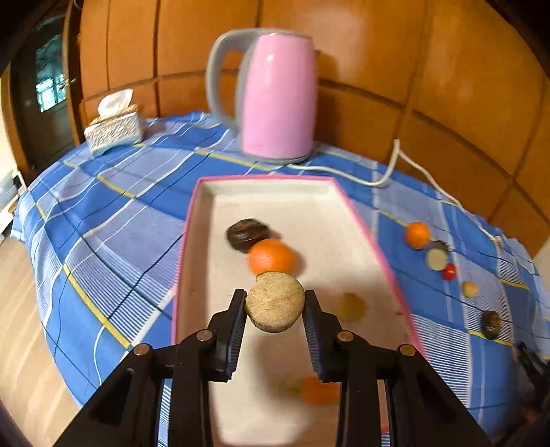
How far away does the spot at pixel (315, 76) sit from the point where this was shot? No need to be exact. About 269 millimetres.
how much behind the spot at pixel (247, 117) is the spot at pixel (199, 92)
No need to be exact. About 194 millimetres.
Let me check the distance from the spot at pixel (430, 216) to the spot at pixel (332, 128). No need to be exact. About 296 millimetres.
